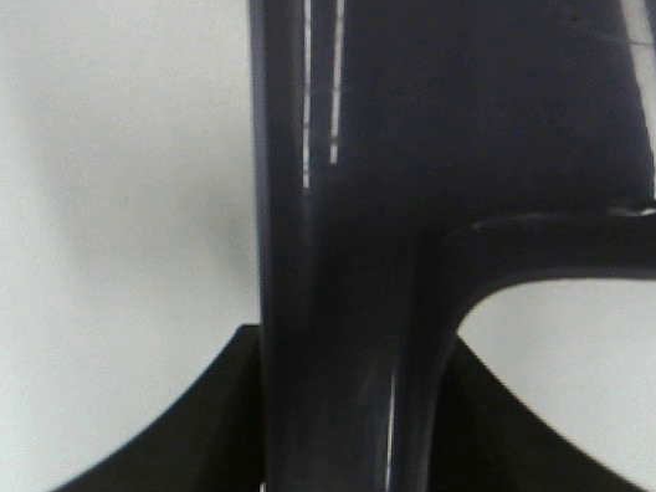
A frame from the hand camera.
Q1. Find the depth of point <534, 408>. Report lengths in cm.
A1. It's 15.7 centimetres away.

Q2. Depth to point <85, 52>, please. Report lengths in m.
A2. About 0.130 metres.

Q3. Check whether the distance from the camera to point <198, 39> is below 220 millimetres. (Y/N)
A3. Y

